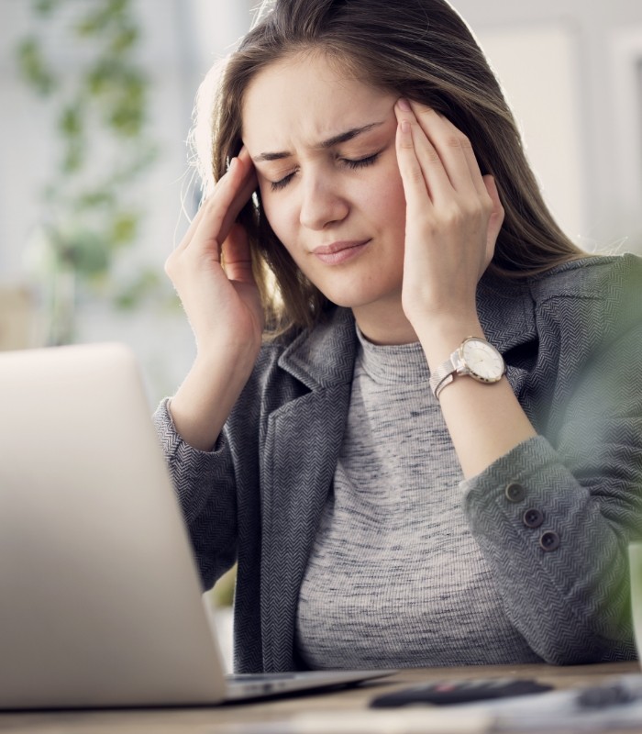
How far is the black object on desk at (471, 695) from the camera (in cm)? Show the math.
Endpoints: (370, 701), (552, 687)
Real size ≈ 11.4 cm
Size in the image = √((552 - 370)² + (701 - 687)²) = 183 px
Focal length ≈ 1960 px
Depth = focal length · real size / size in the image = 1960 · 11.4 / 183 = 122.1 cm
